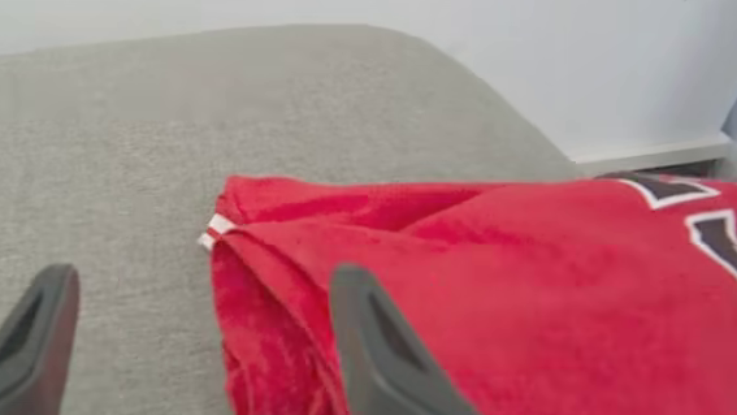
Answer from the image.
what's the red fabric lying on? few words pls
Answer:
a grey textured surface
Give me the depth of the spot at pixel (525,80).
Answer:
75.6 centimeters
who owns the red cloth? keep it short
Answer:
can't tell from the photo
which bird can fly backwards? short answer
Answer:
the hummingbird
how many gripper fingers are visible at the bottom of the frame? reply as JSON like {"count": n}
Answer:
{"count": 2}
camera to the garment at (605,334) distance pls
Answer:
19.8 centimeters
